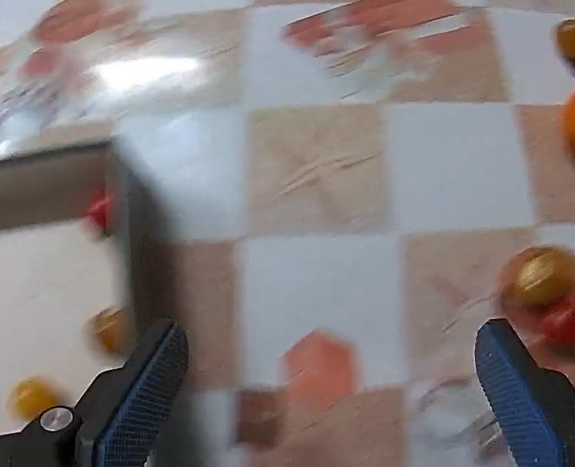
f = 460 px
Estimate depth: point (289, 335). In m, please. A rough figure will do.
around 0.19m
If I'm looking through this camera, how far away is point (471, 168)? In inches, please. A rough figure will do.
around 8in
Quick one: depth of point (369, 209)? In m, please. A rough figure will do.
around 0.20m
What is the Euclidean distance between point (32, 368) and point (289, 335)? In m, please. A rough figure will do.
around 0.12m
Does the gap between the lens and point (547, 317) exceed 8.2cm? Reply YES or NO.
YES
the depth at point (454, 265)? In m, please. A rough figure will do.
around 0.19m
